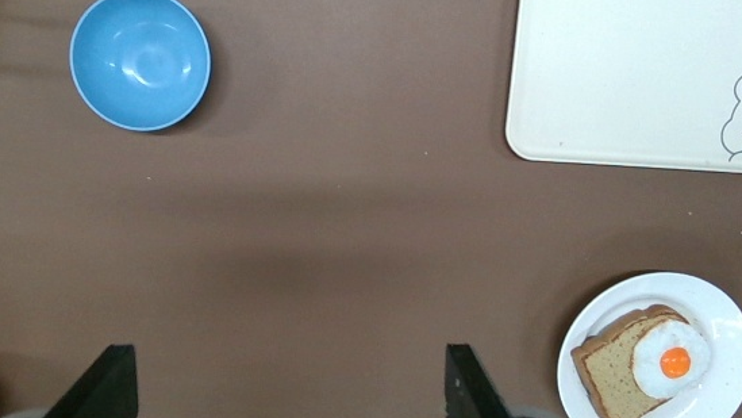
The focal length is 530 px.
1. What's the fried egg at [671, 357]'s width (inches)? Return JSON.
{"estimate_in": 3.4}
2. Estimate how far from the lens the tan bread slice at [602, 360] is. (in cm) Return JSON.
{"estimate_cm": 57.5}
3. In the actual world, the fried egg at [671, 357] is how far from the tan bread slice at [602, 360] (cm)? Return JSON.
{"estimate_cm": 7.6}
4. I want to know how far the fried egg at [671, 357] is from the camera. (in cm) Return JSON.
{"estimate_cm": 57.4}
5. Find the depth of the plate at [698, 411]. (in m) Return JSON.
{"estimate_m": 0.603}
